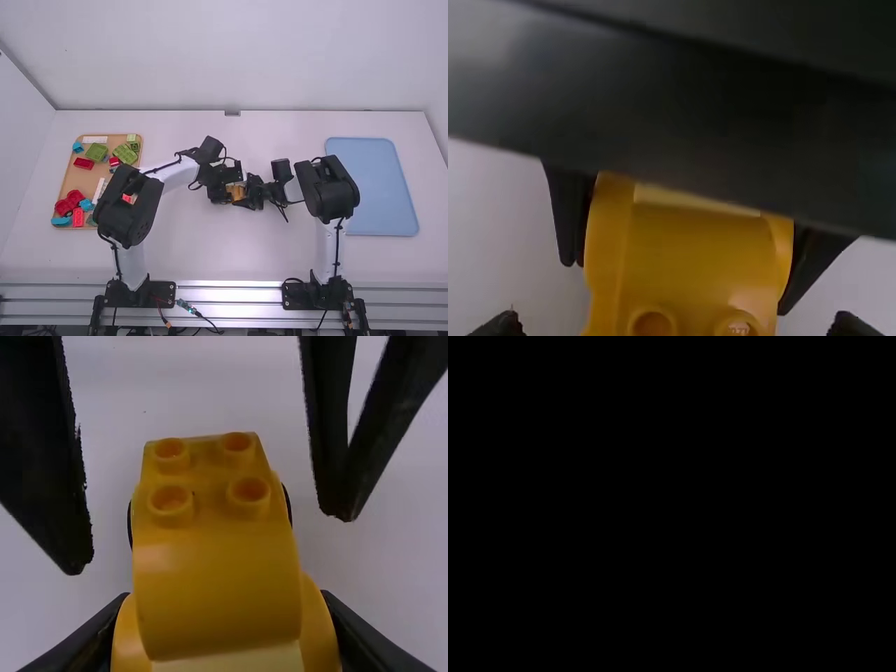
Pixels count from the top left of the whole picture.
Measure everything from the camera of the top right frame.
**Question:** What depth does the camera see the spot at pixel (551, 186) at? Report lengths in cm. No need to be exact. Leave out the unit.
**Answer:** 10

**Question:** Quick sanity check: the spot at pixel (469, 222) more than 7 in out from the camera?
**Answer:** No

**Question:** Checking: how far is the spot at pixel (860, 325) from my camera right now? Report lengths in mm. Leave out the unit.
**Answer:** 81

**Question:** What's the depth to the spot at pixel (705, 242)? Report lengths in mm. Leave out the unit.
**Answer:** 88

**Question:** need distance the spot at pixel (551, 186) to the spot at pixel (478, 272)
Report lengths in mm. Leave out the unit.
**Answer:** 53

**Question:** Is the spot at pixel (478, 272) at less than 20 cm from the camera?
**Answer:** Yes

